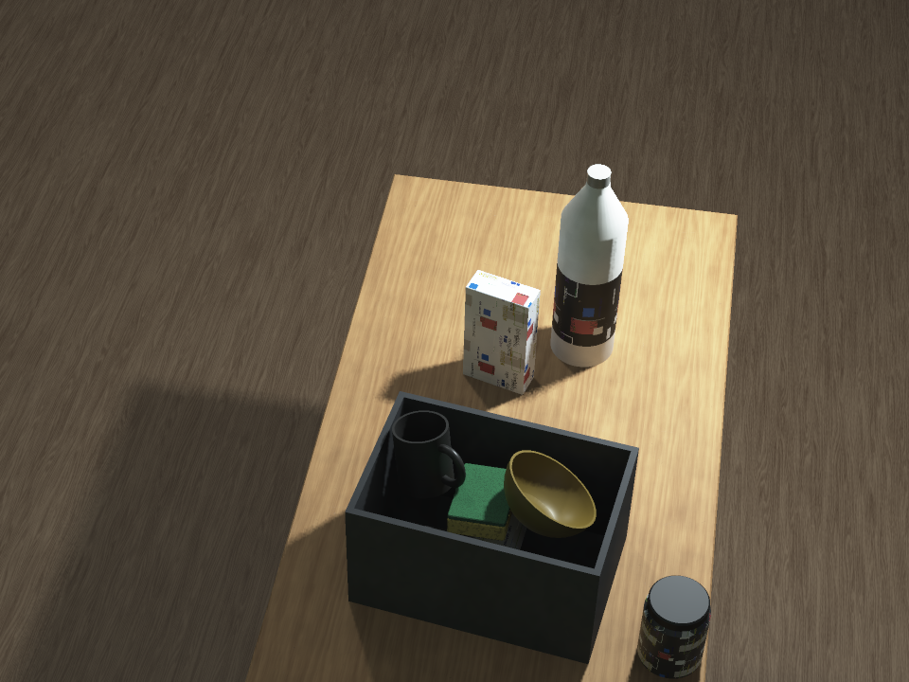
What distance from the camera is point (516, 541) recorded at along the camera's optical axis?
6.741 feet

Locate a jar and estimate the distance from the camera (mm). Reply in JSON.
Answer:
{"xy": [674, 627], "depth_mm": 1957}

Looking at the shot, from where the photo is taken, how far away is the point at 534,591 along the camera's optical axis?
6.480 feet

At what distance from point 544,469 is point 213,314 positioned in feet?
5.28

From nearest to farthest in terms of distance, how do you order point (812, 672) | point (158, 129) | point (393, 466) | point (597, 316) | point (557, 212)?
point (393, 466), point (597, 316), point (557, 212), point (812, 672), point (158, 129)

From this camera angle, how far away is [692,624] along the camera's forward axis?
195.5 cm

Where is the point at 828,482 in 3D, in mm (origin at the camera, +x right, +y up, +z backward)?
(704, -267, -3257)

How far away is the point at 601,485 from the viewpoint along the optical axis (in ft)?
6.92

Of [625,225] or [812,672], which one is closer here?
[625,225]

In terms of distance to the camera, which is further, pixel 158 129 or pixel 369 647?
pixel 158 129

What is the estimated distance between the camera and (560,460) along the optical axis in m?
2.10

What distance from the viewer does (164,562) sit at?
3094 millimetres

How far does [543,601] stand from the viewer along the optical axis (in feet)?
6.50

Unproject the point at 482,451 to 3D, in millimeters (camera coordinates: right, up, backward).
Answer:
(34, -136, -2133)

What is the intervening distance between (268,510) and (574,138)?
1272 millimetres

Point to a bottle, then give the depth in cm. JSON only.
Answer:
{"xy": [589, 273], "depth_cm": 226.4}

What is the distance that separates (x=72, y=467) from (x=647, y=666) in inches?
60.98

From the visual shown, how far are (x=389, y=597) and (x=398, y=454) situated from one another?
6.83 inches

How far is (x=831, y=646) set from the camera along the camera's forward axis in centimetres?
299.3
